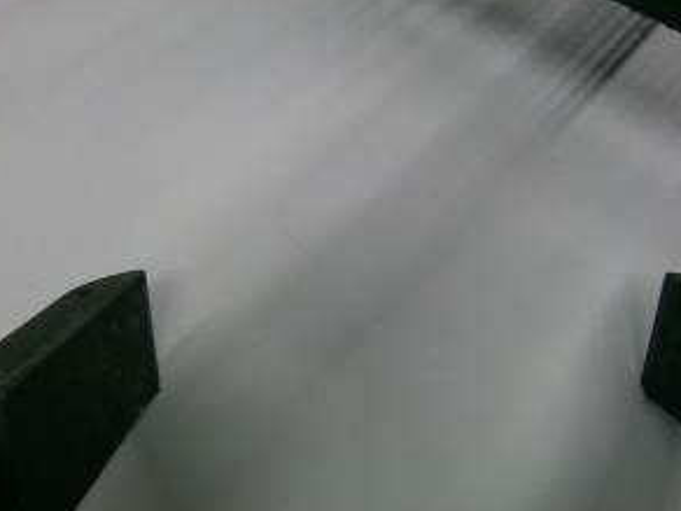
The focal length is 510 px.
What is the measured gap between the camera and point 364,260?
14.1 cm

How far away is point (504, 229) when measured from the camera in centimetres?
14.5

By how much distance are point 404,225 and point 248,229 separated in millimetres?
45

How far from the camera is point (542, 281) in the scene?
138 millimetres

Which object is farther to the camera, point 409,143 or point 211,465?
point 409,143

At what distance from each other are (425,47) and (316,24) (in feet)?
0.133

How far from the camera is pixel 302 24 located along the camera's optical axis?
18.2 cm

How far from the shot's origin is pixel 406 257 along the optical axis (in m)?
0.141

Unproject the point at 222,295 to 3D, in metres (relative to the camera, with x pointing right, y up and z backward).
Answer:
(-0.031, -0.011, -0.137)

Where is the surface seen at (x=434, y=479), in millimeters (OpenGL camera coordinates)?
(22, -52, -117)

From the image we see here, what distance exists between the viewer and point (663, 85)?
0.169 meters

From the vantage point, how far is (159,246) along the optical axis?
5.65 inches

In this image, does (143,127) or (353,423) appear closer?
(353,423)

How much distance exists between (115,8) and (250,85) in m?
0.065

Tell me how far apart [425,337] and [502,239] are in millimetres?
37

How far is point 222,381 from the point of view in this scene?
12.7 centimetres

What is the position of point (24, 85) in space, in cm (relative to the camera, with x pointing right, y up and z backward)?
(-10.5, 5.7, -17.1)

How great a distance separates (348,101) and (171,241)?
7.2 centimetres

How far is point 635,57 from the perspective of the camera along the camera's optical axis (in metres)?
0.175

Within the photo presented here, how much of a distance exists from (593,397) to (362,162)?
9.1 cm

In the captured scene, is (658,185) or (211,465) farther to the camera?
(658,185)
